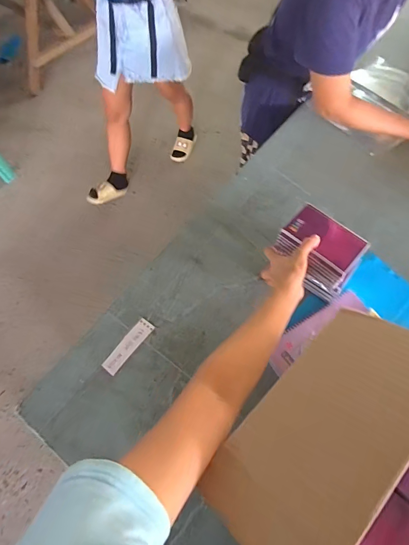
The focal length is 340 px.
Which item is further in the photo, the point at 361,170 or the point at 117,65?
the point at 117,65

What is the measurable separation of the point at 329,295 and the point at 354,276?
3.86 inches

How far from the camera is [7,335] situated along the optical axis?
170.0 centimetres

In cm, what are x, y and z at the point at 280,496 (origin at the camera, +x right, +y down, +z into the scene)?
(6.9, 20.3, 30.7)

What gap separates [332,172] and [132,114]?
144.4 centimetres

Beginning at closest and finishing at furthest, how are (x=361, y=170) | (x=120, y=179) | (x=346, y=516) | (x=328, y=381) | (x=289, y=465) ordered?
(x=346, y=516) < (x=289, y=465) < (x=328, y=381) < (x=361, y=170) < (x=120, y=179)

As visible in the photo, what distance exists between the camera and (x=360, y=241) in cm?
59.9

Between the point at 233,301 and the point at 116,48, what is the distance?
1346 millimetres

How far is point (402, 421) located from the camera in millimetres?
310

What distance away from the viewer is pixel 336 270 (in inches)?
22.94

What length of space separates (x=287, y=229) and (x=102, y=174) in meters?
1.962

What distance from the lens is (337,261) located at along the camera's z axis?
0.596 metres

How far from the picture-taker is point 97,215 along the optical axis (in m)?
2.249

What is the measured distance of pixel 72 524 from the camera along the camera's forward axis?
8.37 inches

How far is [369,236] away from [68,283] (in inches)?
79.04

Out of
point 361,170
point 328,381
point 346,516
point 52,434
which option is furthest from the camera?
point 361,170

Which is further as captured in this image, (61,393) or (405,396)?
(61,393)

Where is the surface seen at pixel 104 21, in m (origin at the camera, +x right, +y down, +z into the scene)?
(-0.412, -1.034, 1.398)

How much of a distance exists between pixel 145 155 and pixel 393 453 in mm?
2067

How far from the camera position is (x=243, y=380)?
1.408 feet

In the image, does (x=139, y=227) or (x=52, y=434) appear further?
(x=139, y=227)

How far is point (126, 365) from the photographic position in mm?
633

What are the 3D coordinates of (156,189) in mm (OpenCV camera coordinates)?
(-315, -542, 2228)
